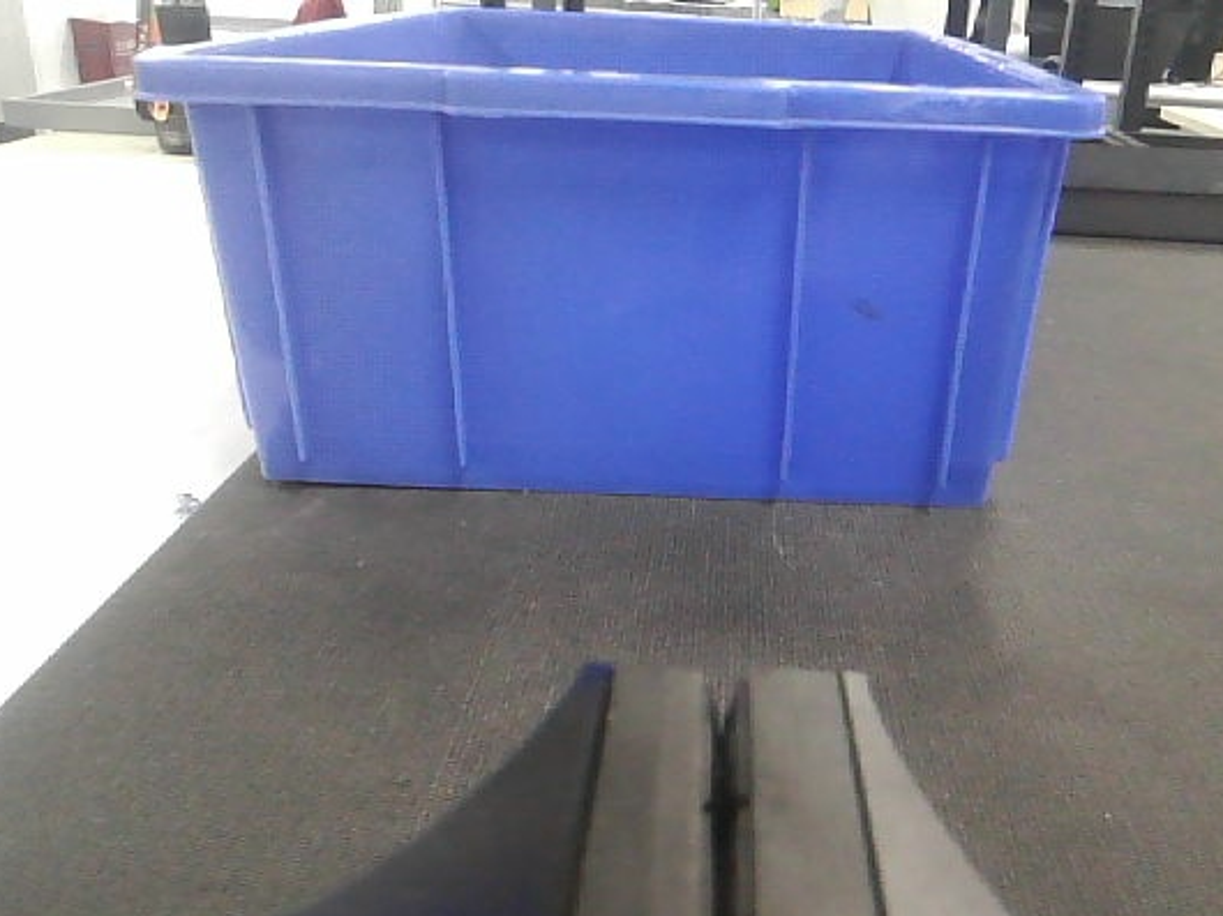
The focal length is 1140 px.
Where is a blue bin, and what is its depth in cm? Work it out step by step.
Pixel: (665, 254)
Opposite edges: (216, 239), (1041, 269)
Size in pixels = √((1041 - 216)² + (269 - 239)²) = 826 px
True size ≈ 32.0 cm
Depth = focal length × true size / size in pixels = 1140 × 32.0 / 826 = 44.2 cm
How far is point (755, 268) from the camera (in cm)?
44.3
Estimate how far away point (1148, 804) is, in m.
0.32
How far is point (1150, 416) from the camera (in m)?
0.61
